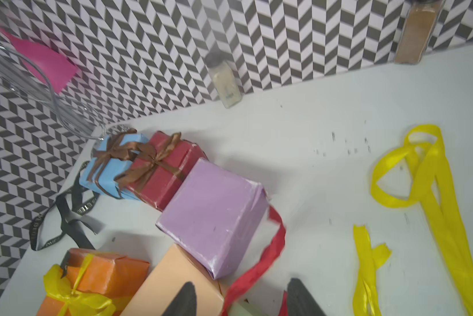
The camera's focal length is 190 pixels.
(1) Which way, and how far, should the hand shift sideways to be centered on the light blue box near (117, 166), in millimetres? Reply in plain English.
Solution: Best guess: 244mm to the left.
(2) Does the red ribbon near (272, 251) lie left or right of the jaws? Reply in plain English.
Solution: I'm going with right.
(3) how much left or right till im lined up with the brown ribbon near (140, 174)
Give it in millimetres. Reply in plain English.
Solution: Just about 176mm to the left.
(4) How far does the arm still need to advance before the fingertips are even with the light blue box, in millimetres? Reply in plain English.
Solution: Looks like 317mm.
(5) fingertips to the red ribbon near (272, 251), forward component along the tool axis only, in millimetres? Reply in plain English.
Solution: 168mm more.
